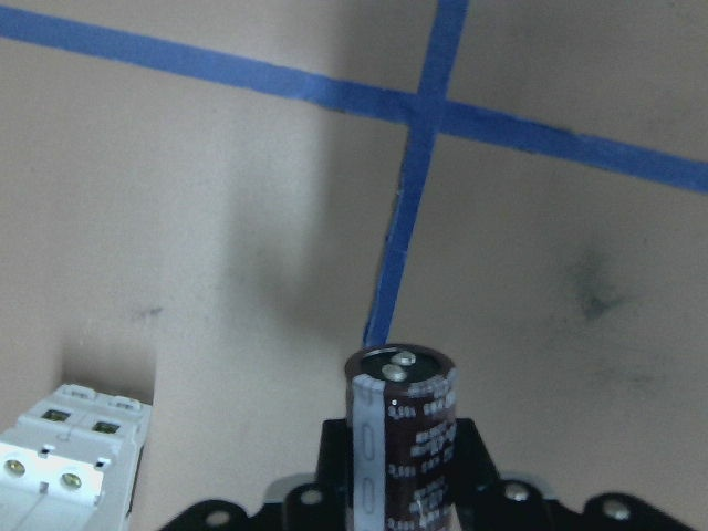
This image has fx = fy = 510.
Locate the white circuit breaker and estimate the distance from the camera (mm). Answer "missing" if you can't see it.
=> column 66, row 458, 166 millimeters
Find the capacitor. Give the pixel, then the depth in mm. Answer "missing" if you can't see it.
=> column 406, row 425, 131 millimeters
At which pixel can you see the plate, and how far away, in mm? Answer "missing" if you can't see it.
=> missing
